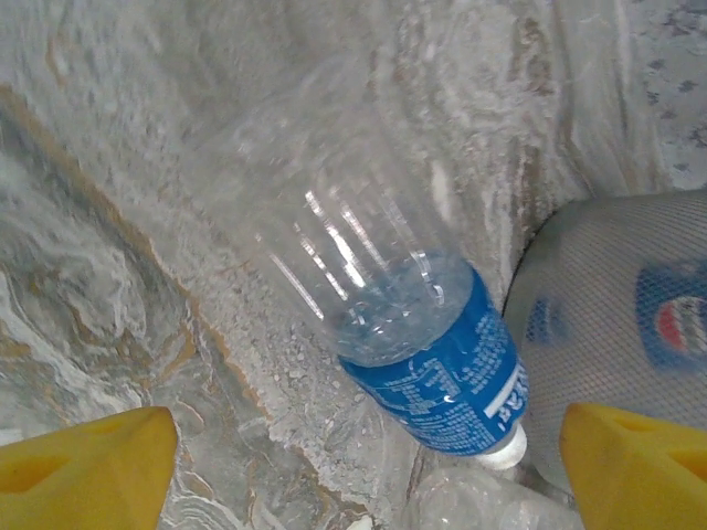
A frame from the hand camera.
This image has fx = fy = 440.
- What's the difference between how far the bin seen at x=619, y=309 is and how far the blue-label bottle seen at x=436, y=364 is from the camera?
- 60 mm
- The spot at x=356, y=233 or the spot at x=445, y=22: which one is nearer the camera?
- the spot at x=356, y=233
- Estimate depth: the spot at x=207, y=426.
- 165 mm
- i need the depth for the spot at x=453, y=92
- 230 mm
